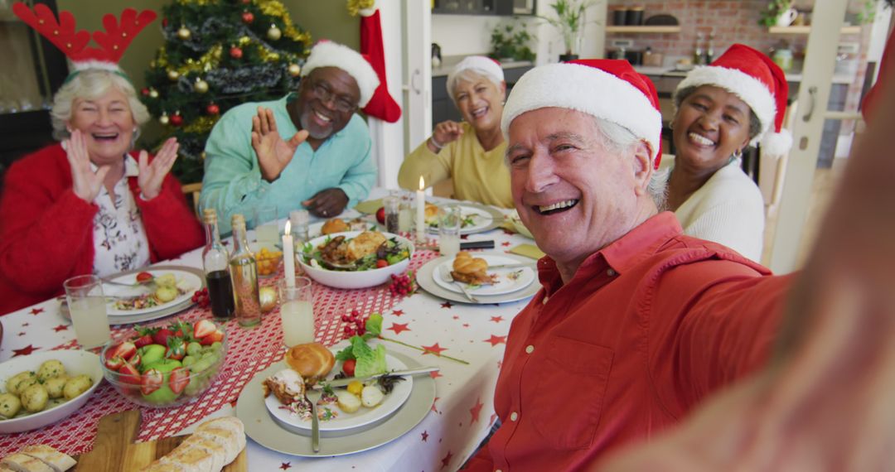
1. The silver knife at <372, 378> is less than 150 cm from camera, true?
yes
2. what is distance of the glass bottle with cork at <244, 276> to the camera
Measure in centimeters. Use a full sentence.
The glass bottle with cork at <244, 276> appears at a camera distance of 139.5 cm.
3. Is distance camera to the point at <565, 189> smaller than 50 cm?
no
